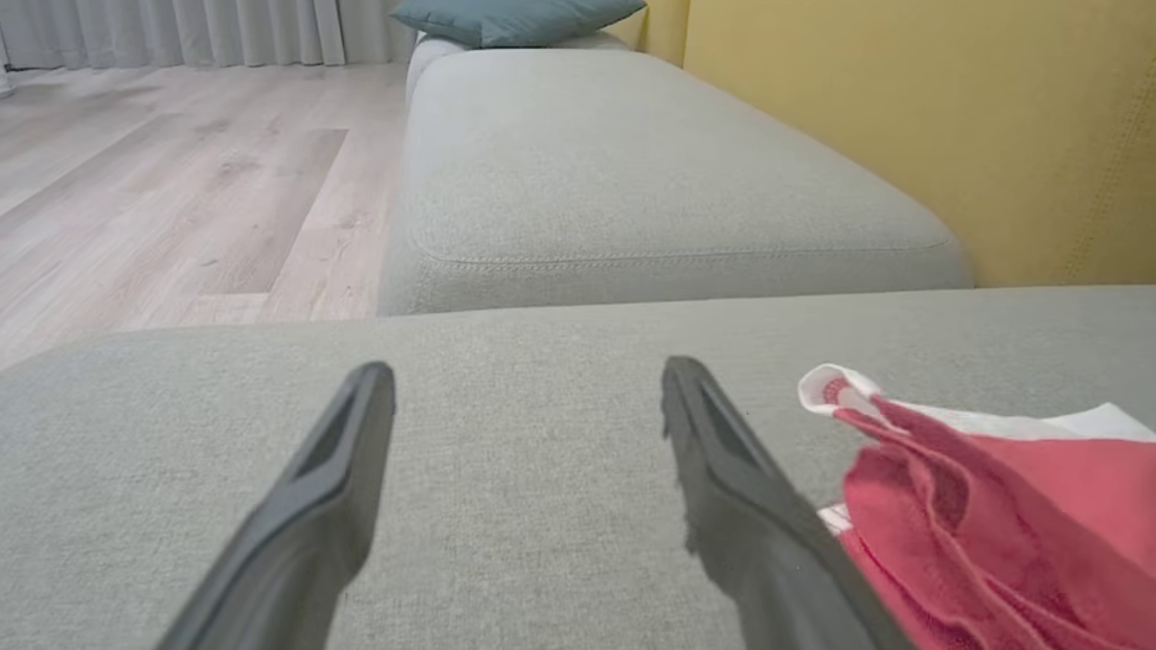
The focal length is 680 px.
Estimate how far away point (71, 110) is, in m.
2.523
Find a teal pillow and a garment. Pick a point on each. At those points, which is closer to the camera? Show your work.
Teal pillow: at (517, 9), depth: about 155.5 cm
Garment: at (1081, 583), depth: about 14.8 cm
Comparison: 14.8 < 155.5
Closer to the camera: garment
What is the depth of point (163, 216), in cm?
158.1
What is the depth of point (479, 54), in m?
1.402
